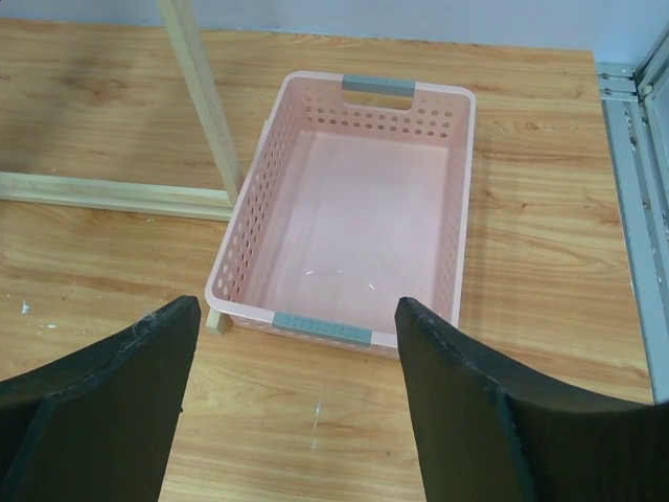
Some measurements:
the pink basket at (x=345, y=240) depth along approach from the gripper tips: 0.243 meters
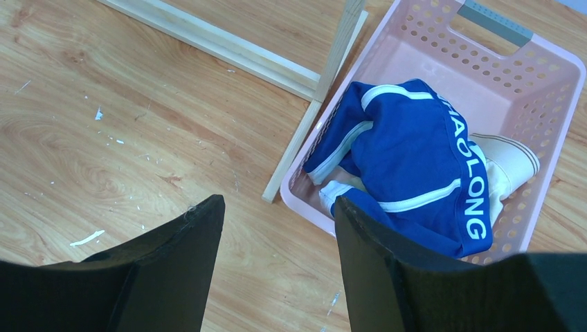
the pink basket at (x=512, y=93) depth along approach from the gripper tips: 0.228 meters
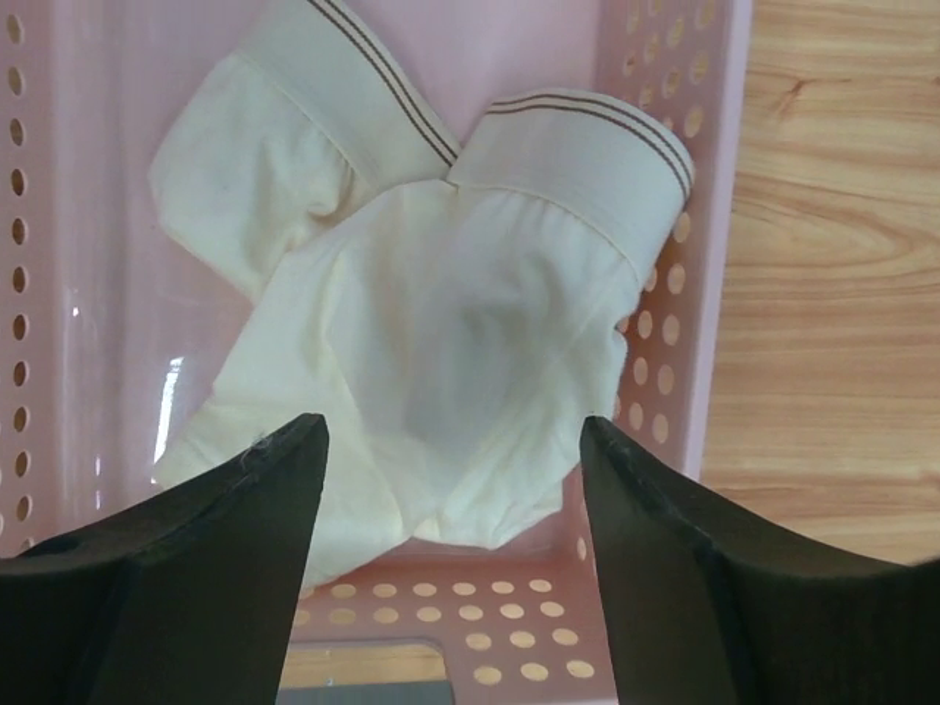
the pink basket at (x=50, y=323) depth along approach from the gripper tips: 0.060 meters
